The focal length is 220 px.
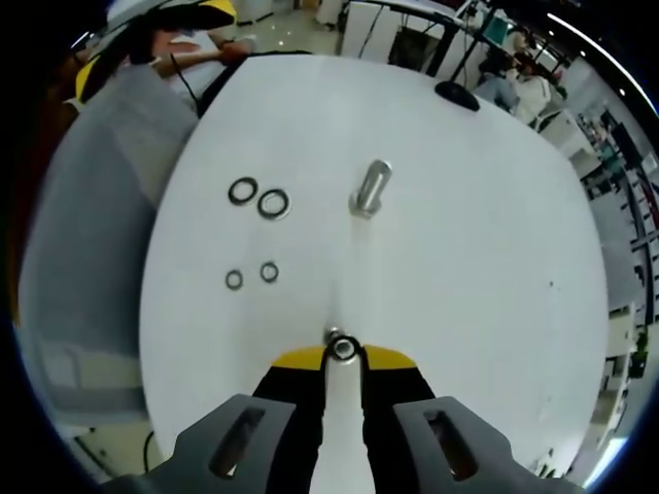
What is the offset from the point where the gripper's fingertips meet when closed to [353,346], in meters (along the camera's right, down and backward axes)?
(0.005, -0.007, 0.008)

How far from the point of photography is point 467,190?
250 millimetres

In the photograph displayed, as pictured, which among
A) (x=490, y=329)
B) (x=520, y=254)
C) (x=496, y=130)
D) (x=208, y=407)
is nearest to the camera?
(x=208, y=407)

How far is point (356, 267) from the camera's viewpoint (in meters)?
0.201

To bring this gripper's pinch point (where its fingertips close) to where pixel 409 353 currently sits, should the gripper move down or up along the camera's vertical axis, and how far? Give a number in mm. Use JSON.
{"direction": "down", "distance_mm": 34}

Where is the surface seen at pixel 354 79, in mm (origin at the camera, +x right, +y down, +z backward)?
(29, -305, -299)

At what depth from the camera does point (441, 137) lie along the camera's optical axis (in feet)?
0.906

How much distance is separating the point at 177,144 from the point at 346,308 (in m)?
0.317

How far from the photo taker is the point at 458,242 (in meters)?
0.223

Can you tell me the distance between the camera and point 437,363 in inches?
7.14

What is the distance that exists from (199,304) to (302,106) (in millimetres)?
283

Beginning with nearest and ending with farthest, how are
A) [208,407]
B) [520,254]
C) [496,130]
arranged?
[208,407] < [520,254] < [496,130]

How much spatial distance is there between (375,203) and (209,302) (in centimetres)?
18.2

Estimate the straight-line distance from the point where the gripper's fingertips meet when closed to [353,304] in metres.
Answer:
0.068

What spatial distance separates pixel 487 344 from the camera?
19.2 cm

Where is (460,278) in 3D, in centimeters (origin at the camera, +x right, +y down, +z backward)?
(13.3, 2.9, -21.1)

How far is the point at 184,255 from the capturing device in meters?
0.183

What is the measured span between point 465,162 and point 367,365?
1.030ft

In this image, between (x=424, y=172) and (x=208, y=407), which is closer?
(x=208, y=407)

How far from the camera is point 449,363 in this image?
0.182 m

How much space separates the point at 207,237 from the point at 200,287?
0.051m

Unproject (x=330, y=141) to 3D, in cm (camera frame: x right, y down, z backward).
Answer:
(-1.0, -13.4, -24.3)

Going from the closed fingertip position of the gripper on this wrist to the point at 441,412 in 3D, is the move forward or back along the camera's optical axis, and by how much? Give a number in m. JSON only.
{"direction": "back", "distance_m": 0.074}

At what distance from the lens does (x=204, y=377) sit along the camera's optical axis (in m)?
0.152

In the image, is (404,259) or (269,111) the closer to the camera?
(404,259)

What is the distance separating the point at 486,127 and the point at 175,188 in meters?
0.546
